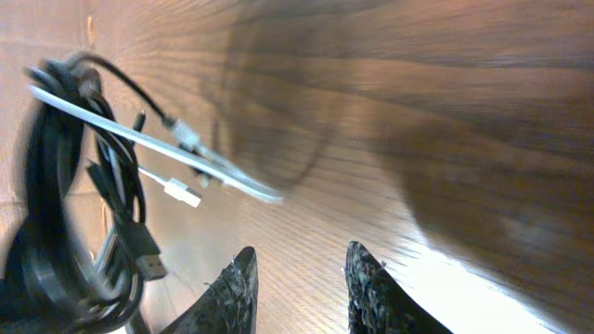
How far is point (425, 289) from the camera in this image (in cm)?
10.4

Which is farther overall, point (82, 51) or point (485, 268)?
point (82, 51)

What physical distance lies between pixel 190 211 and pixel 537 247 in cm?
26.6

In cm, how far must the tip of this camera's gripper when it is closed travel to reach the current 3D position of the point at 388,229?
4.2

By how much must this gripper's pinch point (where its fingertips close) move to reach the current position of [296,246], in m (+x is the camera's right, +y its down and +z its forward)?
(0.001, 0.008, 0.066)

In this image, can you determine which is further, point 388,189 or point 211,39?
point 211,39

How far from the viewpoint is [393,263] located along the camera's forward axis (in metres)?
0.114

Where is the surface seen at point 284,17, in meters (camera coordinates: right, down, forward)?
(-0.005, -0.076, 0.153)

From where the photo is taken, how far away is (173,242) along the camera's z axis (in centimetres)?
34.2

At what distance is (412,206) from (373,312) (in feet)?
0.167

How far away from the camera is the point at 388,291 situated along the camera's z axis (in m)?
0.064

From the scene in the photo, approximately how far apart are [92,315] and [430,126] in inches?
5.27

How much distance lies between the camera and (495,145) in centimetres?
8.4

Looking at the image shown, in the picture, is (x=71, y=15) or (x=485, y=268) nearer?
(x=485, y=268)

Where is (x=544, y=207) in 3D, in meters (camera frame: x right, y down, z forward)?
(0.064, 0.011, 0.077)

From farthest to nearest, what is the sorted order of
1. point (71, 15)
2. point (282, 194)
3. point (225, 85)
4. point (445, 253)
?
1. point (71, 15)
2. point (225, 85)
3. point (282, 194)
4. point (445, 253)

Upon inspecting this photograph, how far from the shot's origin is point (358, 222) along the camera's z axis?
12.6 cm

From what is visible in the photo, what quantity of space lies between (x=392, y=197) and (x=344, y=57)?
60mm

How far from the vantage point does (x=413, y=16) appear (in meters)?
0.100

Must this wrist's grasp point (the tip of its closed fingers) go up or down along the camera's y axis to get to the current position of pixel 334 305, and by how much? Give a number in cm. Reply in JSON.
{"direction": "down", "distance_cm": 3.1}

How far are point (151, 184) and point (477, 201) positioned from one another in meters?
0.393

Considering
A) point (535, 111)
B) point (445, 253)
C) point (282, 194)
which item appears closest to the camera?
point (535, 111)

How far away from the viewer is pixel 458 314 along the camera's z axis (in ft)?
0.315

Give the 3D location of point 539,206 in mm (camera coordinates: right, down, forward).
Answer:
(64, 11, 77)

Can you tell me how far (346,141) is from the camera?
5.01 inches

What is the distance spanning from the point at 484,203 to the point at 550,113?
0.029 m

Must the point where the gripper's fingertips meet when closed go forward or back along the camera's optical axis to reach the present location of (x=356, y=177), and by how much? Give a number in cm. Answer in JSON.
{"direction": "forward", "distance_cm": 3.0}
